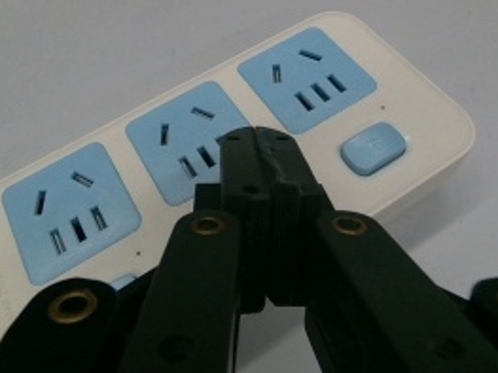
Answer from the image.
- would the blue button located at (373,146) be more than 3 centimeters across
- Nope.
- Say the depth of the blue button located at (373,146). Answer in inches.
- About 4.6 inches.
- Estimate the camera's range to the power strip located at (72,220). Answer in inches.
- About 4.6 inches.
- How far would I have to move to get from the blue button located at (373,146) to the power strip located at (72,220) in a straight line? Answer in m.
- About 0.088 meters.
